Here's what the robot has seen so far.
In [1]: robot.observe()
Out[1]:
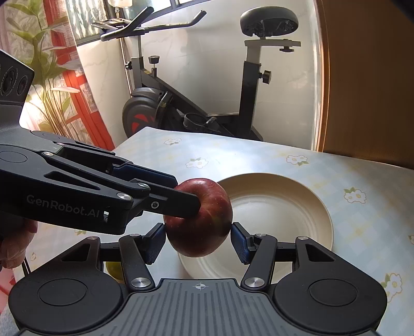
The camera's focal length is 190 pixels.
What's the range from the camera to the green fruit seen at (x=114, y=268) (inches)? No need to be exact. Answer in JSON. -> {"value_in": 8}
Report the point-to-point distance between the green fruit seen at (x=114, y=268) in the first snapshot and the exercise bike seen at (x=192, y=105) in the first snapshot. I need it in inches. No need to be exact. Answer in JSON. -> {"value_in": 31}
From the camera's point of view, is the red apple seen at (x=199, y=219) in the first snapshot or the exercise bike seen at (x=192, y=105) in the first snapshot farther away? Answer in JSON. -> {"value": "exercise bike"}
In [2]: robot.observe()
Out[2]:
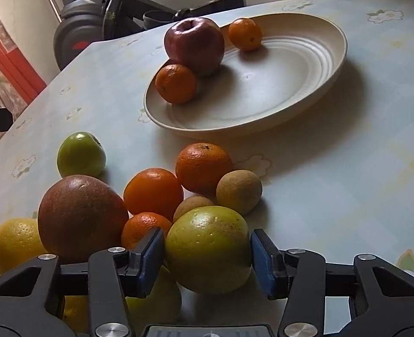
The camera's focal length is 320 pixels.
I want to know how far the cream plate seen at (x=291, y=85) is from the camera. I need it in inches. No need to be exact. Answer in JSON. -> {"value_in": 10}
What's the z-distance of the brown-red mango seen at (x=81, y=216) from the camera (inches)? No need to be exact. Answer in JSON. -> {"value_in": 7}
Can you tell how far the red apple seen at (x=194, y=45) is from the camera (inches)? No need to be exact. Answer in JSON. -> {"value_in": 11}
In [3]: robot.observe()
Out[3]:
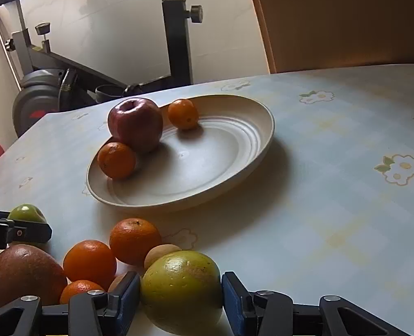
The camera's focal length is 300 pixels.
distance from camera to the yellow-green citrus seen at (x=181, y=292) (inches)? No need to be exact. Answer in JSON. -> {"value_in": 5}
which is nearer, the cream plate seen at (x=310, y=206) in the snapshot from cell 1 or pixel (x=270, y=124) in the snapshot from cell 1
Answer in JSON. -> {"value": "cream plate seen at (x=310, y=206) in the snapshot from cell 1"}
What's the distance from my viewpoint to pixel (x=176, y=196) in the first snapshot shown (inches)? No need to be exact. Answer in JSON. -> {"value_in": 5}
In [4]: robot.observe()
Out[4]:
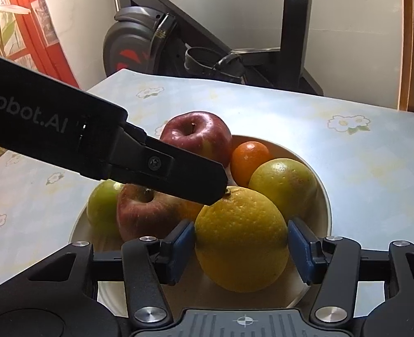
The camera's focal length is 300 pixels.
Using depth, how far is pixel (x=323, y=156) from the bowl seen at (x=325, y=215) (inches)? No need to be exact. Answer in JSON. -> {"value_in": 4}
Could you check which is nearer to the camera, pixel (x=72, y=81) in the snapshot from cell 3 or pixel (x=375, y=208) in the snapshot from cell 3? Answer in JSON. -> {"value": "pixel (x=375, y=208) in the snapshot from cell 3"}
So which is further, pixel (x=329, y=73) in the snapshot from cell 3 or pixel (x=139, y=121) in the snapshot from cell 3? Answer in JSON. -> {"value": "pixel (x=329, y=73) in the snapshot from cell 3"}
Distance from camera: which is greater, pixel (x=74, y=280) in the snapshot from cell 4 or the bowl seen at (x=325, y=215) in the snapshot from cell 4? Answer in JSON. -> {"value": "bowl seen at (x=325, y=215) in the snapshot from cell 4"}
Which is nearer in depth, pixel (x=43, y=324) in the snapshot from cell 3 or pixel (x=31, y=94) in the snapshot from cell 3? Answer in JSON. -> {"value": "pixel (x=43, y=324) in the snapshot from cell 3"}
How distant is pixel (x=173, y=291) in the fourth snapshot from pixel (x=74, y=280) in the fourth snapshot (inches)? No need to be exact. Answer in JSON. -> {"value_in": 5}
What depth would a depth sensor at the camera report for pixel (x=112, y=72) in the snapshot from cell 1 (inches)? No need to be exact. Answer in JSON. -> {"value_in": 42}
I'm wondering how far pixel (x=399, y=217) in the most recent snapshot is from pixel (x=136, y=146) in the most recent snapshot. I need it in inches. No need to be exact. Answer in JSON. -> {"value_in": 8}
